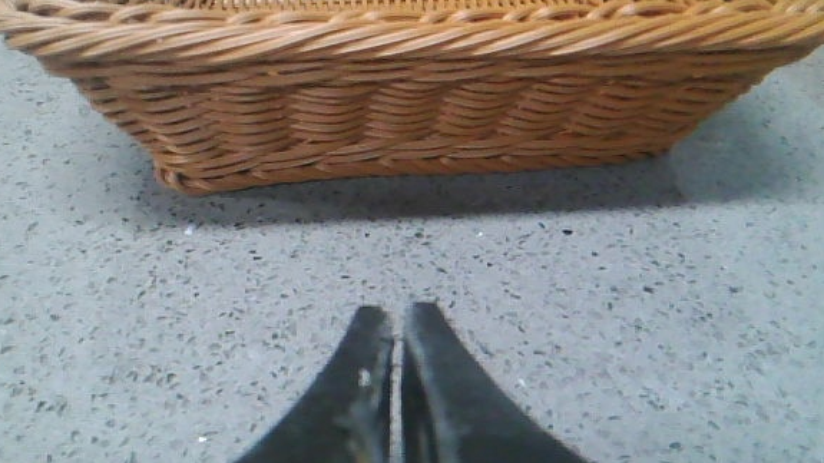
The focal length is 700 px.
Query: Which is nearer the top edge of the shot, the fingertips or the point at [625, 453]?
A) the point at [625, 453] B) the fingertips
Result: B) the fingertips
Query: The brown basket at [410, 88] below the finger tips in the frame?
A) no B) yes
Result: A) no
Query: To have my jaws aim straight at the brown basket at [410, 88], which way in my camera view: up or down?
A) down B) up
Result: B) up
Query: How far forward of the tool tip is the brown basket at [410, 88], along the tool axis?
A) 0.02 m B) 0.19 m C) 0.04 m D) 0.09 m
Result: D) 0.09 m
